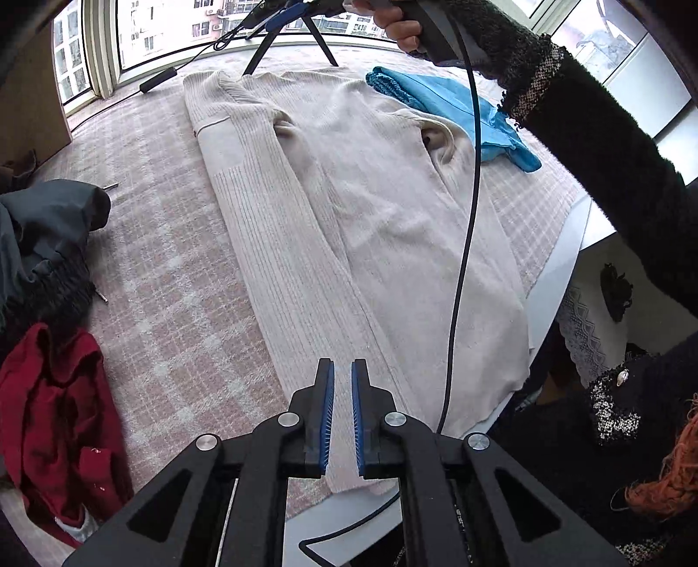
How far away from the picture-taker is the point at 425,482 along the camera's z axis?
0.050m

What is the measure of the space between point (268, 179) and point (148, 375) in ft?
0.626

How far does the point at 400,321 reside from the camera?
0.217m

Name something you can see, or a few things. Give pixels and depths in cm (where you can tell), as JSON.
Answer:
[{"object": "cream sweater", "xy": [371, 227], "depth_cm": 23.4}, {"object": "dark cable", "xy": [473, 218]}, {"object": "sleeve", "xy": [271, 210], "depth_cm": 20.9}]

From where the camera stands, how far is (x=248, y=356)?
183 mm

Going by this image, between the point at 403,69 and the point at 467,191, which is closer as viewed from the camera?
the point at 467,191

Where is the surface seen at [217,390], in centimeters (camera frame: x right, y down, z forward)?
(-9.2, 6.8, 16.8)

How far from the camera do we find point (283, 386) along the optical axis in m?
0.175

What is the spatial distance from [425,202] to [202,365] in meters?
0.262

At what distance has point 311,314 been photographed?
194 mm

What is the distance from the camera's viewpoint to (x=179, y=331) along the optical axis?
17.2cm

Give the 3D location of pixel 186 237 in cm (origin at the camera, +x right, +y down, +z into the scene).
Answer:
(-13.5, -4.8, 19.5)

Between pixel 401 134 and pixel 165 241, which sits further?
pixel 401 134

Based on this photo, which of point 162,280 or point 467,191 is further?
point 467,191

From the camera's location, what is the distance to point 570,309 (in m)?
0.709

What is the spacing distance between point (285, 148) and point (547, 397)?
1.185 m

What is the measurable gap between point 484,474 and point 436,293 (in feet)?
0.655

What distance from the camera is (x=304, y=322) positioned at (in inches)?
7.54
